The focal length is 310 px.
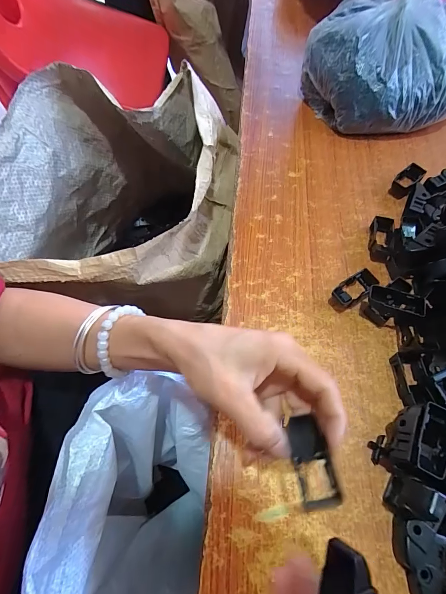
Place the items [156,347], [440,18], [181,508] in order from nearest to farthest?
[156,347] < [440,18] < [181,508]

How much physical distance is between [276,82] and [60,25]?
767 mm

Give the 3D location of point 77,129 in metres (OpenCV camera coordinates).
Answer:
(-0.200, -0.236, 0.463)

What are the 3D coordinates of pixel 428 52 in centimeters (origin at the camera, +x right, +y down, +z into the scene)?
(25.6, -30.3, 35.5)

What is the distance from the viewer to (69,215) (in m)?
0.501

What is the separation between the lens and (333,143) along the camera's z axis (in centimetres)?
40.3

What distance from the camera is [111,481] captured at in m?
0.308

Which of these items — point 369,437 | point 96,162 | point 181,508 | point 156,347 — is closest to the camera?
point 156,347

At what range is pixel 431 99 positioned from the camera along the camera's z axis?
1.179 feet

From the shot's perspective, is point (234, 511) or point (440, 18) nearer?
point (234, 511)

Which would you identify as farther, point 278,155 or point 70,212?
point 70,212

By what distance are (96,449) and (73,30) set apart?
1.069 meters

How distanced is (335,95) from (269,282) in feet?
0.865

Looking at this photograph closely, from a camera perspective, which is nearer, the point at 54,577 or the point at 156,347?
the point at 156,347

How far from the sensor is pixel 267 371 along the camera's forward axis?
0.197m

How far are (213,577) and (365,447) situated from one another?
146 mm

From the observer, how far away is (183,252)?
1.262ft

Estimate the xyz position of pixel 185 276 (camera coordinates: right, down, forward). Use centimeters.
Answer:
(-4.2, -2.5, 38.6)

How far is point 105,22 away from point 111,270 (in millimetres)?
906

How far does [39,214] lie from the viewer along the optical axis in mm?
429

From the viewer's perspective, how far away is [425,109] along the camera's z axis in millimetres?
367

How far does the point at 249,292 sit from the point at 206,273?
11.4cm

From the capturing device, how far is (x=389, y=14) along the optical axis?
36.1cm
